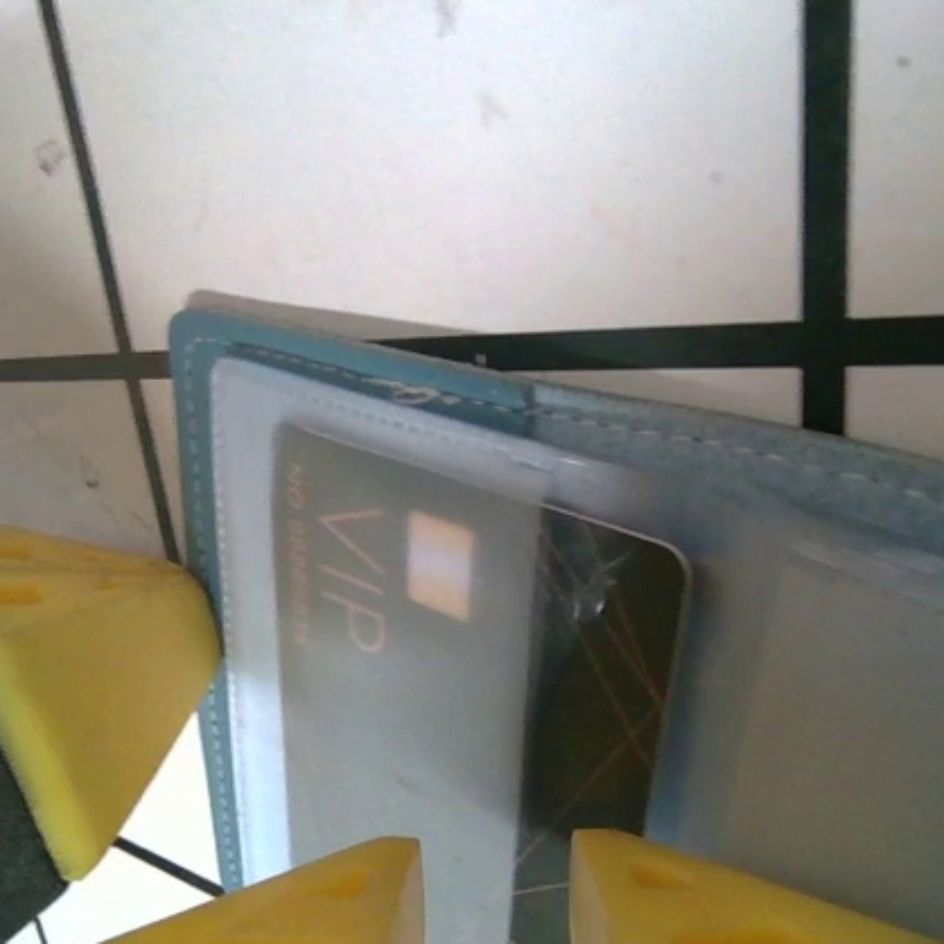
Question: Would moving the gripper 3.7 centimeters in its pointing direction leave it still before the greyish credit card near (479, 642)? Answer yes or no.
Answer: No

